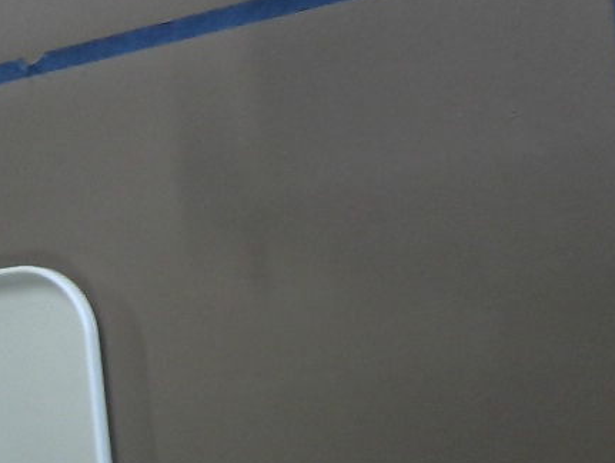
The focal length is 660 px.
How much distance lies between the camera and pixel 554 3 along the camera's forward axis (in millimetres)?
242

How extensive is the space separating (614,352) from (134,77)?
9.26 inches

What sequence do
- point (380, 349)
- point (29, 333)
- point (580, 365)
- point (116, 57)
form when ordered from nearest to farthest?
point (580, 365) < point (380, 349) < point (116, 57) < point (29, 333)

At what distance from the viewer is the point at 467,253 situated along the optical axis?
0.260 metres

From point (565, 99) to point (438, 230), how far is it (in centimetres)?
7.0

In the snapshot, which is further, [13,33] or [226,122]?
[13,33]

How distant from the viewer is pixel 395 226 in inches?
10.59

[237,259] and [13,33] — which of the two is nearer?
[237,259]

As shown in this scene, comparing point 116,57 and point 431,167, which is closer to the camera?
point 431,167

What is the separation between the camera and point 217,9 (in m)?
0.290

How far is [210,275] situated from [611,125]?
17.8 cm

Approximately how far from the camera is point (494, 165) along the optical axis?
0.254m

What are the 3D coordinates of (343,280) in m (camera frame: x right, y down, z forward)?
(0.015, 0.021, 0.278)

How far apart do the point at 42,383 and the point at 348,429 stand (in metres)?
0.151

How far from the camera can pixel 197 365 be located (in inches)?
11.96

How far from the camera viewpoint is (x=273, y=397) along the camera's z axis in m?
0.292

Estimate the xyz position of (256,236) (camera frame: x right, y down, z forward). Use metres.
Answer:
(-0.022, 0.002, 0.290)

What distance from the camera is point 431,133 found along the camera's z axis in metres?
0.261

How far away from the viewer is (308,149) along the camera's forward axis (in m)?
0.280

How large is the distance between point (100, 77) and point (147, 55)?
27mm

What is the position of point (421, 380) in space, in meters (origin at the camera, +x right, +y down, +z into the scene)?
(0.047, 0.061, 0.270)

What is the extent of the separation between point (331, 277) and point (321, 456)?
0.250 ft

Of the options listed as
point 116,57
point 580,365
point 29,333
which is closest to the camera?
point 580,365
